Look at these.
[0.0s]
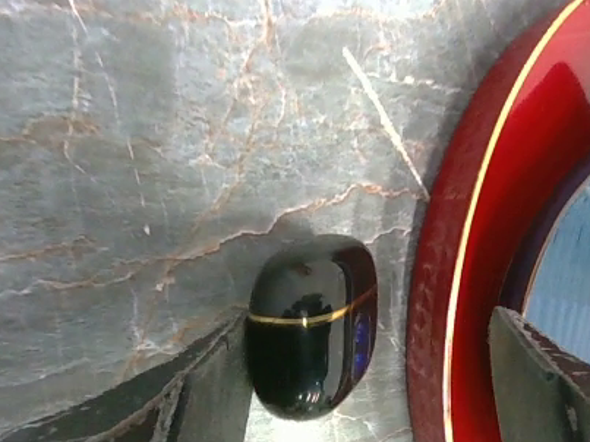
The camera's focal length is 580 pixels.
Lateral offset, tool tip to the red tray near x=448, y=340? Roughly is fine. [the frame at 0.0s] 2 cm to the right
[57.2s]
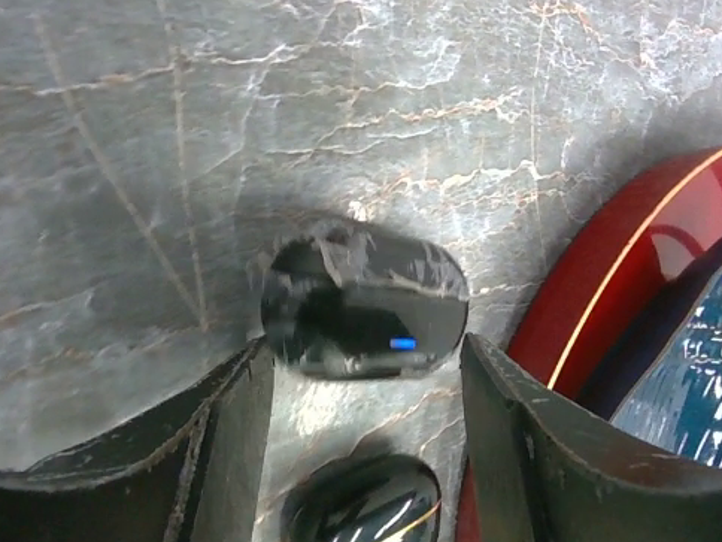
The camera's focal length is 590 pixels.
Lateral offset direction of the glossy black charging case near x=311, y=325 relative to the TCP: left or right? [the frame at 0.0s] left
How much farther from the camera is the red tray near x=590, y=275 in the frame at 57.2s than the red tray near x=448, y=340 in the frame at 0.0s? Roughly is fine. 3 cm
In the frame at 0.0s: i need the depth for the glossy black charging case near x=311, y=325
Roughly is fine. ~13 cm
